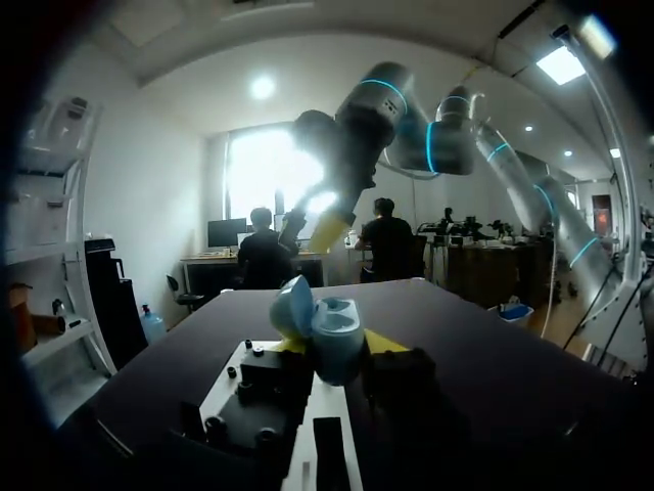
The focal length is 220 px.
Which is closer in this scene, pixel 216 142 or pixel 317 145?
pixel 317 145

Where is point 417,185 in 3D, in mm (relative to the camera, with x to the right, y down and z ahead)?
(1072, -858, 2632)

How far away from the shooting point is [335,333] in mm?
95

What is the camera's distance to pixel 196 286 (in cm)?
217.1

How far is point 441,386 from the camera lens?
190 millimetres

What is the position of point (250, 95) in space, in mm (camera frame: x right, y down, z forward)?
(-951, -1711, 1788)

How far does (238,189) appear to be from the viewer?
8.540ft

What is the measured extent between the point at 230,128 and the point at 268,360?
3.192 meters

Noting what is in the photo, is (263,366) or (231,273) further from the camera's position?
(231,273)

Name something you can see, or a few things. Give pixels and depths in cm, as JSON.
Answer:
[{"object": "case", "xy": [332, 327], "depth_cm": 9.9}]

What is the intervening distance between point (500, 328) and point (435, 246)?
2215 mm

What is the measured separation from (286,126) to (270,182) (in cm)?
82.6

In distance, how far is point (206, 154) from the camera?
241.4 cm

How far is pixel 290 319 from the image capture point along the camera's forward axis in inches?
3.81

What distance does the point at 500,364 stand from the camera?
0.191 metres

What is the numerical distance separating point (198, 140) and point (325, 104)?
1.737 meters

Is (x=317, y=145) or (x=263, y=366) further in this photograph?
(x=317, y=145)

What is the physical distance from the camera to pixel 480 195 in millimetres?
2487
